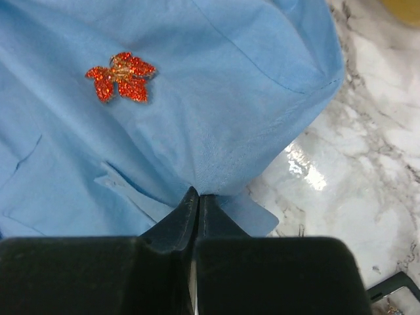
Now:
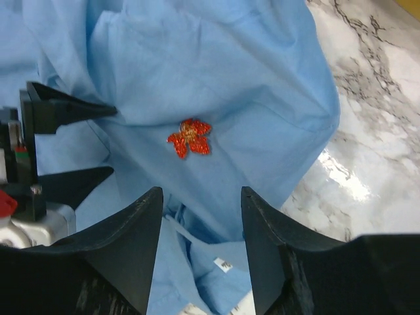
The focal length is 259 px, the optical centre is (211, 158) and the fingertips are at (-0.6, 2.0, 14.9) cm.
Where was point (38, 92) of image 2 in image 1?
out of view
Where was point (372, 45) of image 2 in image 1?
[342, 34]
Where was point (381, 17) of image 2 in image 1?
[354, 5]
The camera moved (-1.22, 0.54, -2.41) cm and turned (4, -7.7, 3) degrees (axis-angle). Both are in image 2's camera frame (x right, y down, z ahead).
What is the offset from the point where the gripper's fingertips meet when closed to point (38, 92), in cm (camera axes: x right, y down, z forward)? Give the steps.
Same point in image 1: out of view, so can't triangulate
Estimated depth ≈ 22.7 cm
Right of the camera ≈ -15.5 cm
Down from the camera ≈ -5.9 cm
From the fingertips = (right, down, depth) - fingertips = (-15.5, -5.9, 22.7) - (-0.6, 2.0, 14.9) = (-14.9, -7.9, 7.8) cm
Between the fingers? no
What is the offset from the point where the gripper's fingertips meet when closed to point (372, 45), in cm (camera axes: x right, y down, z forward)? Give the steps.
Same point in image 1: (342, 34)
Lens distortion: small
With the camera's turn undone = (342, 34) rotated by (-4, 7.7, -3) degrees = (377, 39)
Shift in y = 39 - 45 = -6 px, too small to triangulate
Estimated depth ≈ 22.9 cm
Right of the camera ≈ 14.4 cm
Down from the camera ≈ -10.2 cm
From the fingertips = (right, down, depth) - fingertips = (14.4, -10.2, 22.9) - (-0.6, 2.0, 14.9) = (15.0, -12.2, 8.0) cm
Between the fingers? no
